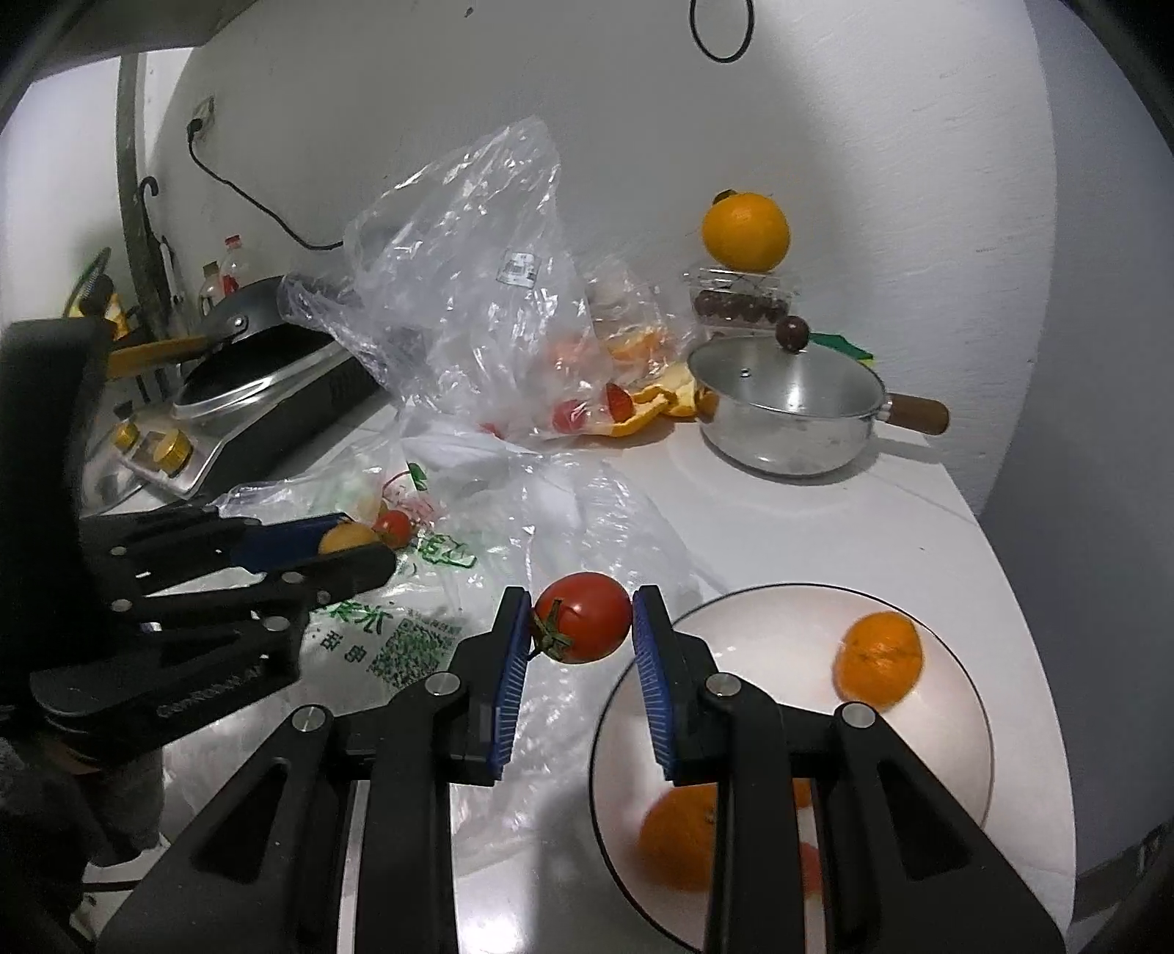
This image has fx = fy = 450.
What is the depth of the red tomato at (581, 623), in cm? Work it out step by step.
Physical size ~ 2.4 cm
Opposite edges: (581, 572), (581, 664)
Apparent size = 664 - 572 = 92 px
Distance from the camera = focal length * physical size / apparent size = 450 * 2.4 / 92 = 11.7 cm
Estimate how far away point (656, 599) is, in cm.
11.0
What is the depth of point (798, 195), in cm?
43.6
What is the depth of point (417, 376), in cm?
39.8
